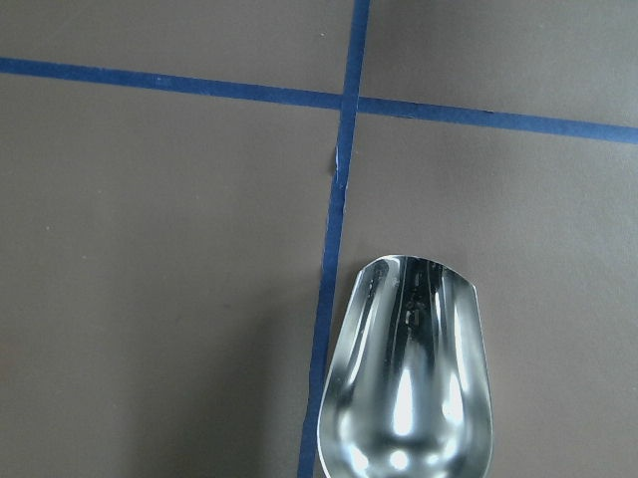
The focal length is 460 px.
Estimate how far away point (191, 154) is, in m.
0.30
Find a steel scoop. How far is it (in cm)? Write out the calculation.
Position in the image: (409, 378)
Edge pixels: (330, 366), (486, 366)
Apparent size = 486 - 330 = 156 px
Physical size ~ 9.5 cm
Depth = focal length * physical size / apparent size = 460 * 9.5 / 156 = 28.0 cm
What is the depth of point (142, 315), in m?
0.30
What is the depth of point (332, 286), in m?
0.30
